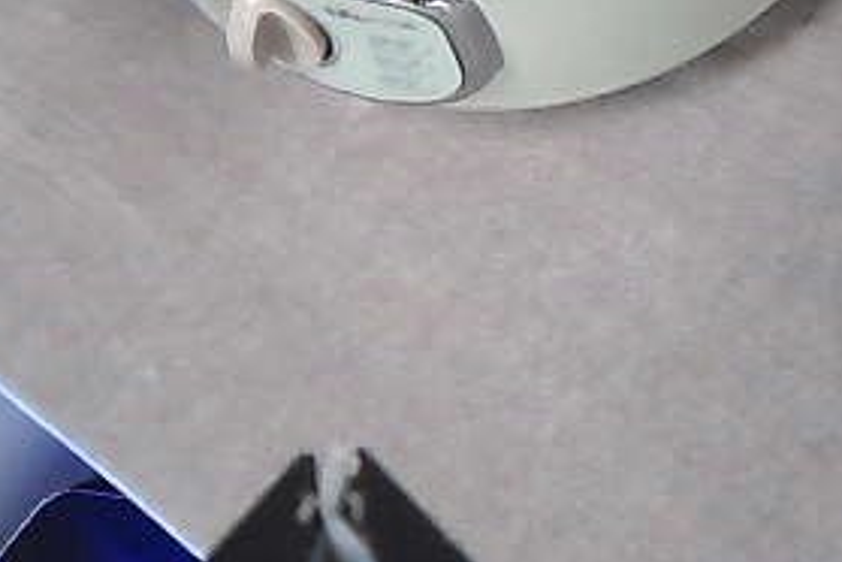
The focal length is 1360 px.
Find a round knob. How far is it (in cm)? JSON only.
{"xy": [267, 31], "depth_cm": 38.0}
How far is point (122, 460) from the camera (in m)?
0.452
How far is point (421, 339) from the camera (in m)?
0.441
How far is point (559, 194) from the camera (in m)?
0.444
